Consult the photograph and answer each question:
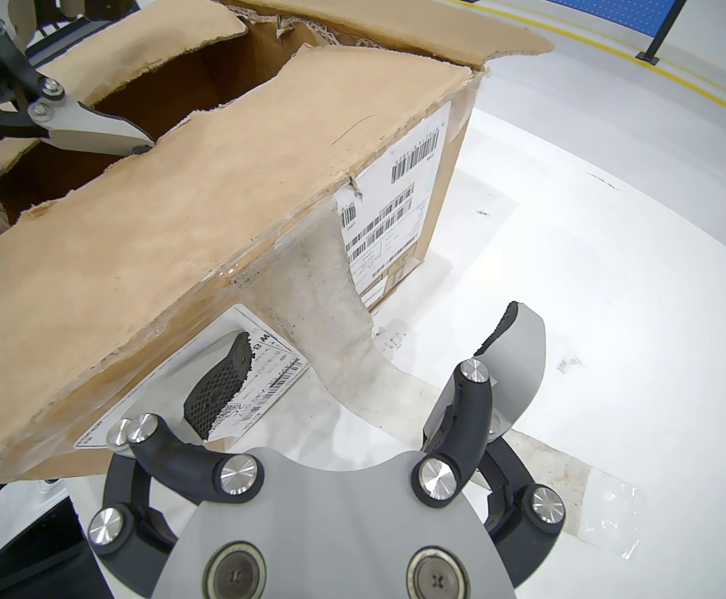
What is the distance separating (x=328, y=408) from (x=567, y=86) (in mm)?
2185

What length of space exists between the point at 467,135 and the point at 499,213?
12.5 cm

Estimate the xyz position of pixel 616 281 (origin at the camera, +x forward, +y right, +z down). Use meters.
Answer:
(0.224, 0.251, -0.013)

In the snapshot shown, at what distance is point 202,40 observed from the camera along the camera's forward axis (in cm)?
18.1

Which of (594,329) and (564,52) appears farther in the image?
(564,52)

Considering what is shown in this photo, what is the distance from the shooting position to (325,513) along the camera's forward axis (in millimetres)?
53

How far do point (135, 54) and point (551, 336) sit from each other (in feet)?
1.225

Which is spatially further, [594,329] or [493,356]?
[594,329]

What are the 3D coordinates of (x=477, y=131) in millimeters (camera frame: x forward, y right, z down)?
(322, 171, -203)

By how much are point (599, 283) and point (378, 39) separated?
262mm

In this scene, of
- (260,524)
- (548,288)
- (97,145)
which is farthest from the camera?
(548,288)

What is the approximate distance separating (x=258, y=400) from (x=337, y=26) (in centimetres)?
23.9

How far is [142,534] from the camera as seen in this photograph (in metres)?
0.061

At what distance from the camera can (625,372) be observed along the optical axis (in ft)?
0.636

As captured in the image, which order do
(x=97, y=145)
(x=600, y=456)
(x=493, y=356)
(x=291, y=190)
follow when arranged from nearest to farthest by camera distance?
(x=493, y=356) → (x=291, y=190) → (x=97, y=145) → (x=600, y=456)

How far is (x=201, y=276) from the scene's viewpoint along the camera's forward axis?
0.094 meters

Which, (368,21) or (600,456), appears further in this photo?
(600,456)

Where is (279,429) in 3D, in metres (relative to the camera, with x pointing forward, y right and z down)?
(0.215, -0.047, 0.105)

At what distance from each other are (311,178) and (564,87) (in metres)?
2.159

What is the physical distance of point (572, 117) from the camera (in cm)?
127.6

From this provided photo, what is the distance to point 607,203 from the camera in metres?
0.258

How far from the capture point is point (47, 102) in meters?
0.118

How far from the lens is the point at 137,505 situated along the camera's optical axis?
6.9 centimetres
